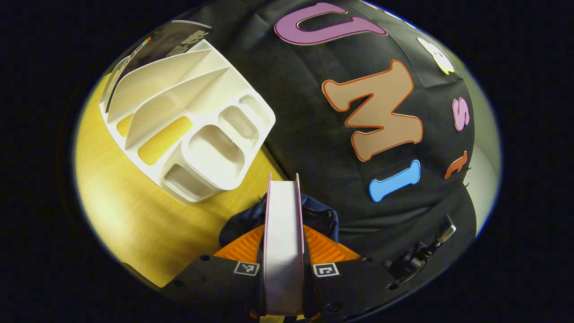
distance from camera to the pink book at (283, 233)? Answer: 108 millimetres
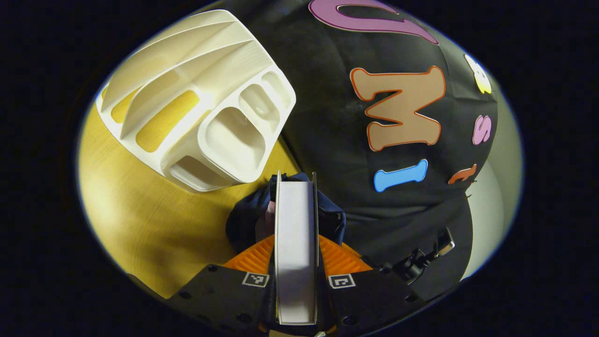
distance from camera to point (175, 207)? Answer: 187 millimetres
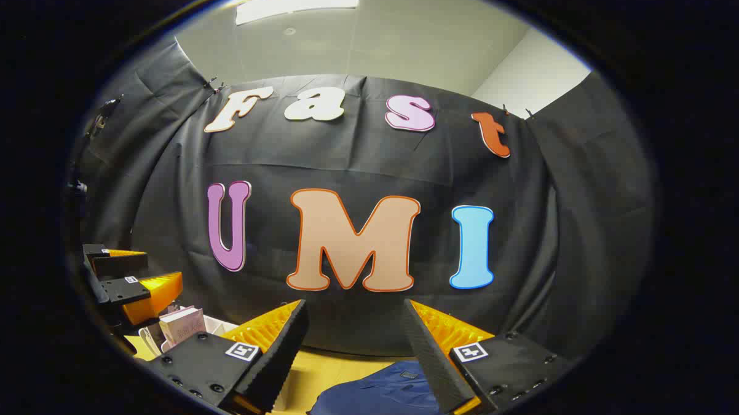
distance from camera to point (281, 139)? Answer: 572 millimetres
